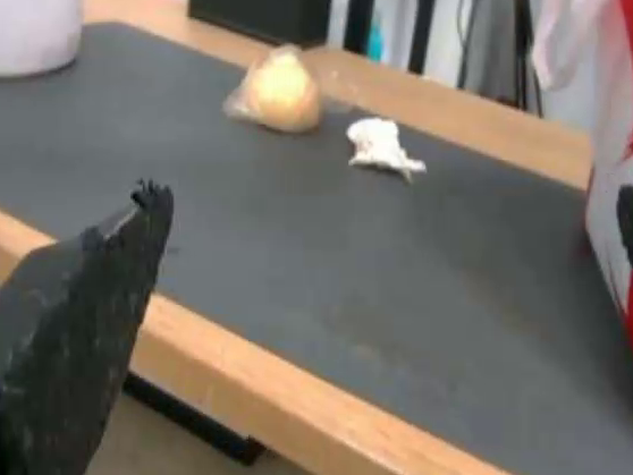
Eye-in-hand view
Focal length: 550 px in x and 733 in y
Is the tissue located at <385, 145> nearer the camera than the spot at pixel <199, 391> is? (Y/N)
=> N
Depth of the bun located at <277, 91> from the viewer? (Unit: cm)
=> 55.4 cm
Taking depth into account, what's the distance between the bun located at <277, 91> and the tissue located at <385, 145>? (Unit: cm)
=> 11.6 cm
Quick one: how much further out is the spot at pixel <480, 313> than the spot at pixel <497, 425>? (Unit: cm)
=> 7.8 cm
